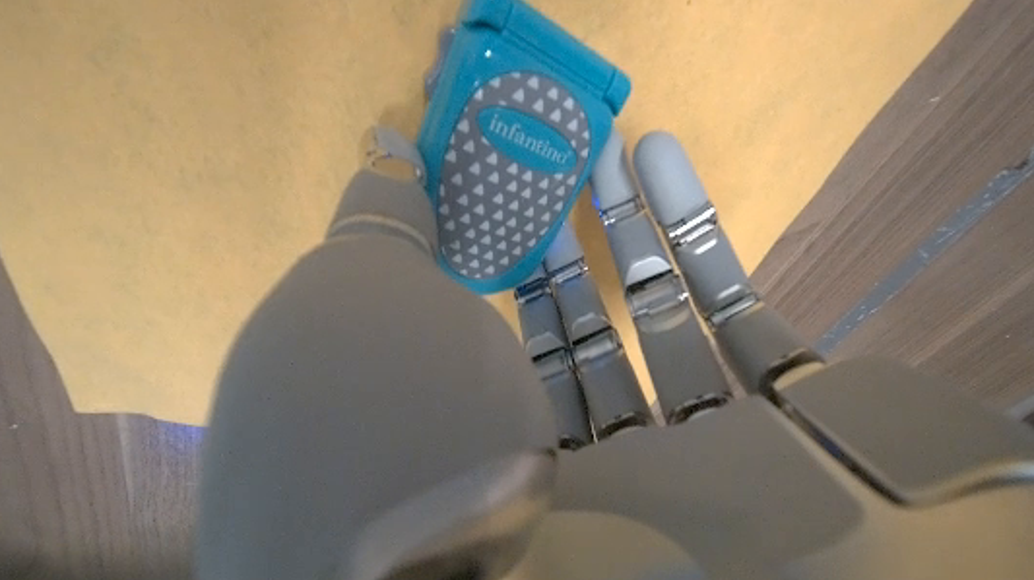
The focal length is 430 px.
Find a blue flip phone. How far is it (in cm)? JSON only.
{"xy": [530, 94], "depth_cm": 10.7}
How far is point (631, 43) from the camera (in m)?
0.141
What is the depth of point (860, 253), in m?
0.222
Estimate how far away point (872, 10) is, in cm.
14.8
